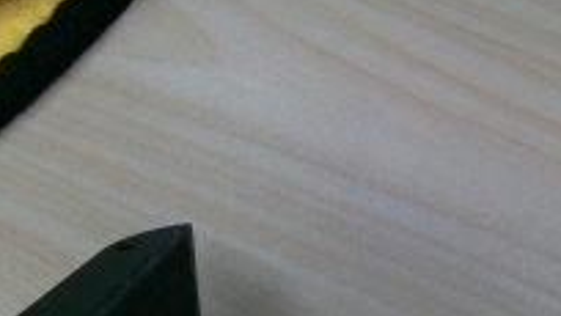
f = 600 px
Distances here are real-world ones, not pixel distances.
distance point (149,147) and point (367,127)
About 4.4 centimeters.
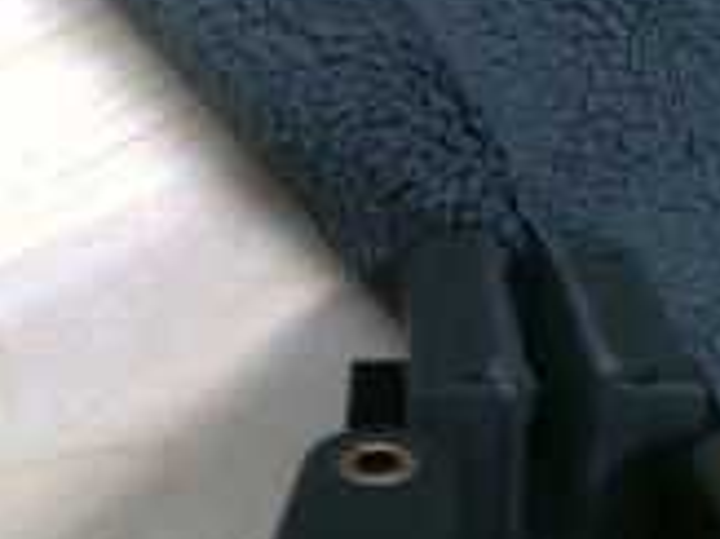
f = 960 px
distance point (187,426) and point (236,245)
About 2.2 centimeters.
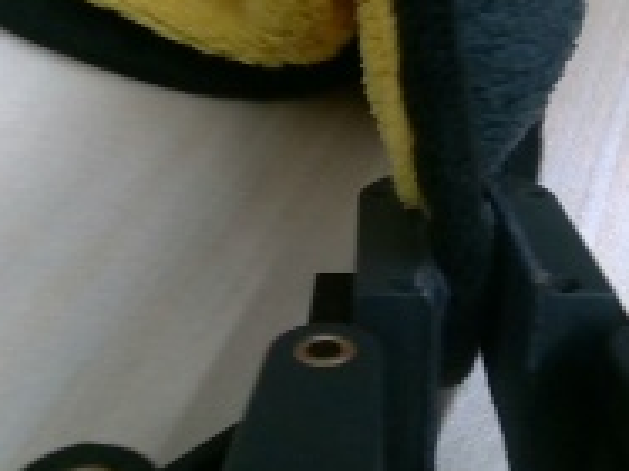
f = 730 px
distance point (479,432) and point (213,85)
About 7.3 centimeters.
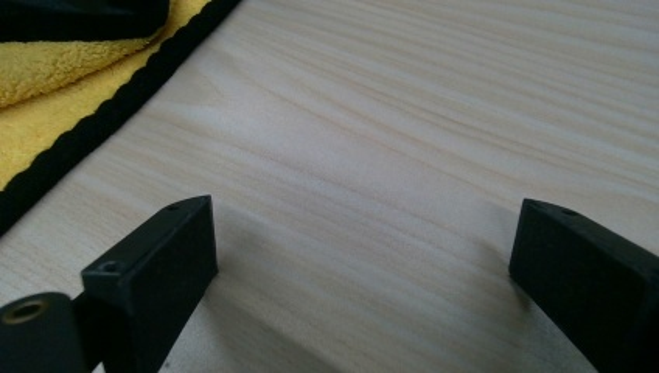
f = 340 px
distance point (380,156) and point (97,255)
About 9.5 centimeters.
